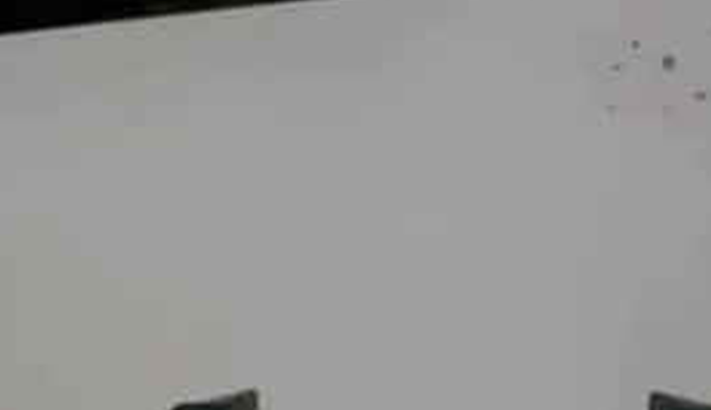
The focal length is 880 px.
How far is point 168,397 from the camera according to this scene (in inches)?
14.32

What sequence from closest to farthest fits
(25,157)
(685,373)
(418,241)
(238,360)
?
(685,373)
(238,360)
(418,241)
(25,157)

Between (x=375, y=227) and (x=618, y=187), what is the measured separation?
0.391 ft

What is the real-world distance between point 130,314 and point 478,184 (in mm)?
178

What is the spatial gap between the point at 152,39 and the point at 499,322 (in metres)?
0.40

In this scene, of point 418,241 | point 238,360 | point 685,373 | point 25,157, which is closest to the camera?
point 685,373

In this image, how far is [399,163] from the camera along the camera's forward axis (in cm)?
47.1

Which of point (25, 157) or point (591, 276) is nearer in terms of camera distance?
point (591, 276)

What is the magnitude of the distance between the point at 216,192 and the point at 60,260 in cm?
8.5

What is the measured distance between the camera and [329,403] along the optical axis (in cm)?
34.5

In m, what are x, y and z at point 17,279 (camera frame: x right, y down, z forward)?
(-0.166, 0.037, 0.448)

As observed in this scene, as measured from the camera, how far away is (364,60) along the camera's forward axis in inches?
22.47

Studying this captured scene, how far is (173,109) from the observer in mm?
563

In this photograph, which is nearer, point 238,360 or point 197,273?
point 238,360

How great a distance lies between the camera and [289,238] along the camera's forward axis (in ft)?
1.43

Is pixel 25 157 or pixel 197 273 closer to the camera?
pixel 197 273

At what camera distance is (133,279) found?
431mm

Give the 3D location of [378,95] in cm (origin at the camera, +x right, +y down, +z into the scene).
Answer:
(1.5, -6.6, 53.2)

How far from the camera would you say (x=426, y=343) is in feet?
1.18

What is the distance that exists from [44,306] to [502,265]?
0.707 feet

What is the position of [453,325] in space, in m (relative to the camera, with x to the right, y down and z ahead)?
(0.042, 0.050, 0.367)

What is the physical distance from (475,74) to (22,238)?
272mm

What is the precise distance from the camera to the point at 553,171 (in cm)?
44.0
